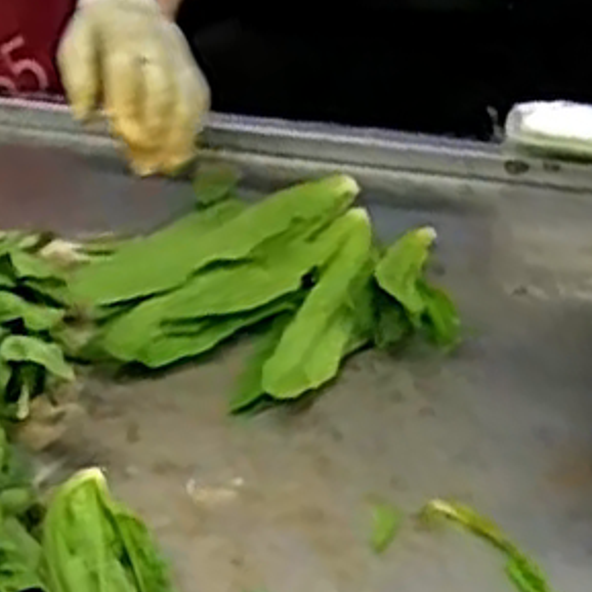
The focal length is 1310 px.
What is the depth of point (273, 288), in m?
0.83
